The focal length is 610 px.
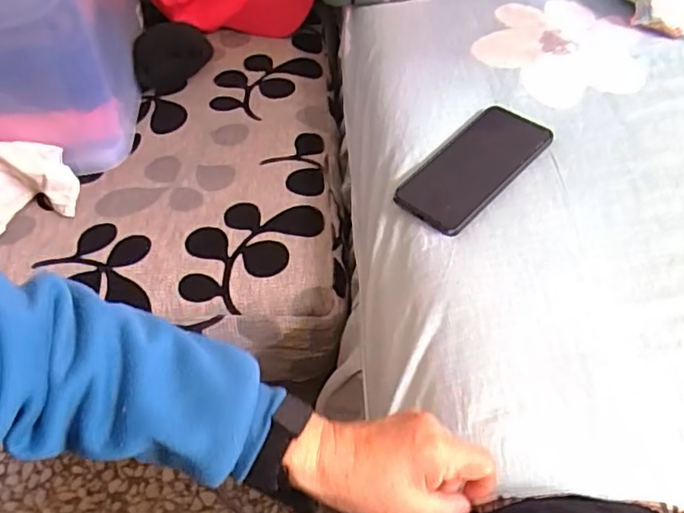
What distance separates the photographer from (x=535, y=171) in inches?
23.53

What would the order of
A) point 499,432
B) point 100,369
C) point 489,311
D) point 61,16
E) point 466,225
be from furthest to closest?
point 61,16
point 466,225
point 489,311
point 499,432
point 100,369

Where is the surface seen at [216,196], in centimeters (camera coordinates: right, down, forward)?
(-14.8, -7.1, 71.5)

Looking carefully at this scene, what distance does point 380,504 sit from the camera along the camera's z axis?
383 mm

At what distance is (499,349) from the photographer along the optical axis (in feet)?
1.60

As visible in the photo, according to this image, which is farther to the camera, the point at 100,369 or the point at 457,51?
the point at 457,51

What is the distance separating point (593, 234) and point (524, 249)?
6.6cm

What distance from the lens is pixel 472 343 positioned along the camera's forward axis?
0.49m

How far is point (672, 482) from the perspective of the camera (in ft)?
1.40

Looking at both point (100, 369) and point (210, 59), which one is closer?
point (100, 369)

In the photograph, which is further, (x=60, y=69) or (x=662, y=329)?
(x=60, y=69)

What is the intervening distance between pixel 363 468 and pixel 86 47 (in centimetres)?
54.9

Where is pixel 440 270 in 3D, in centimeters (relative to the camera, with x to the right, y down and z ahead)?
(8.8, 1.3, 53.8)

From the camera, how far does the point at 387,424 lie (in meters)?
0.41

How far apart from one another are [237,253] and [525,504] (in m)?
0.39

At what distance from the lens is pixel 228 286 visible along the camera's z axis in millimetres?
639

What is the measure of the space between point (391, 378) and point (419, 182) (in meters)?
0.19

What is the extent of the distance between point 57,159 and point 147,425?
1.432 feet

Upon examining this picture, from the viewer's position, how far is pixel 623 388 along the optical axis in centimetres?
46.4

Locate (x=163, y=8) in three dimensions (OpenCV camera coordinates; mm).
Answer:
(-268, -372, 909)

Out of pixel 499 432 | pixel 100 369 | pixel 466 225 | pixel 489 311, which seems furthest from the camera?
pixel 466 225

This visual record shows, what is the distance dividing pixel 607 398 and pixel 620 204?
19.7 cm

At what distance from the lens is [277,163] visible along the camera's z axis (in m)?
0.75
